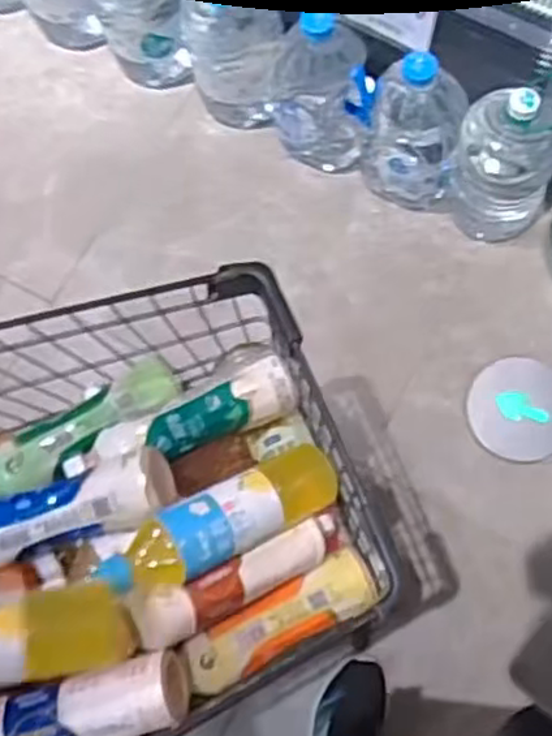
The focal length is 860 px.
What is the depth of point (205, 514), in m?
0.73
